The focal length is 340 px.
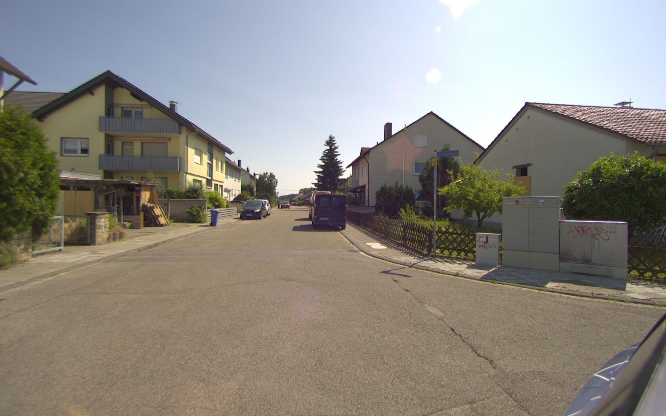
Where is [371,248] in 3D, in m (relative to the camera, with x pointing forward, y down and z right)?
(11.16, 1.37, 1.39)

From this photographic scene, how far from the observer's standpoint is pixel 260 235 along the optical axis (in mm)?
14664

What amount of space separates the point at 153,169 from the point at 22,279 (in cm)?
2182

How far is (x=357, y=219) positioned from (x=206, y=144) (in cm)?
1816

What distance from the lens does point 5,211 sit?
7.25 m

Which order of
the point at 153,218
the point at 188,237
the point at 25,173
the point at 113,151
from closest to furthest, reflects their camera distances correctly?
the point at 25,173 → the point at 188,237 → the point at 153,218 → the point at 113,151

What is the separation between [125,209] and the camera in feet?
60.7

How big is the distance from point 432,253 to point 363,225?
10459 mm

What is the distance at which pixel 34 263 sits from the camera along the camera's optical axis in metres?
7.73

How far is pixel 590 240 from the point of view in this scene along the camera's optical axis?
23.4 ft

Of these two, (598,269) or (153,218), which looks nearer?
(598,269)

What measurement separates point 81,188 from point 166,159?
973 cm

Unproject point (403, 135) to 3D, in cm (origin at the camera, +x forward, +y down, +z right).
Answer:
(3379, -653, 732)

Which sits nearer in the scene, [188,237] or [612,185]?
[612,185]

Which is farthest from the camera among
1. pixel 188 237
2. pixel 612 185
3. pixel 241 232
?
pixel 241 232

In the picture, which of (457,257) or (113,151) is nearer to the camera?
(457,257)

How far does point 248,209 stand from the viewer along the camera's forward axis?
2813 centimetres

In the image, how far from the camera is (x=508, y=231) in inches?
318

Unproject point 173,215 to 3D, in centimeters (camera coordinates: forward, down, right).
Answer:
(2284, 70, -1030)

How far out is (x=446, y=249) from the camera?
388 inches

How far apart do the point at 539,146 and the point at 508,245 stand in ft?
32.7

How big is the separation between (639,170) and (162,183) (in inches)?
1145

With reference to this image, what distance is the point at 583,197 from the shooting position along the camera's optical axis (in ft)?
31.9
